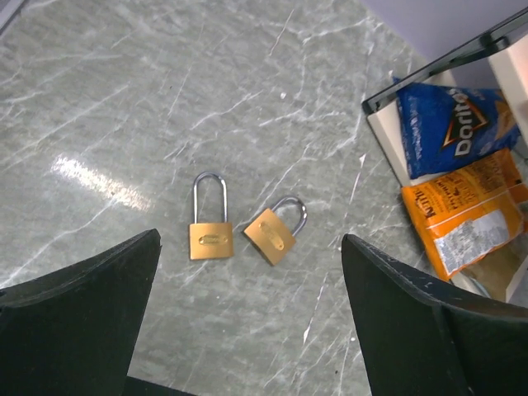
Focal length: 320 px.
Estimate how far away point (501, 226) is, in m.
0.560
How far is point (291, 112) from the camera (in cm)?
50.9
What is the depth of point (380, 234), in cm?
55.6
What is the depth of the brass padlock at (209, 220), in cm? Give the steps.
Actual span ≈ 11.6 cm
Endpoints: (208, 171), (211, 258)
Apparent span = √((211 − 208)² + (258 − 171)²) = 87 px
Depth = focal length × actual span / apparent span = 320 × 11.6 / 87 = 42.7 cm
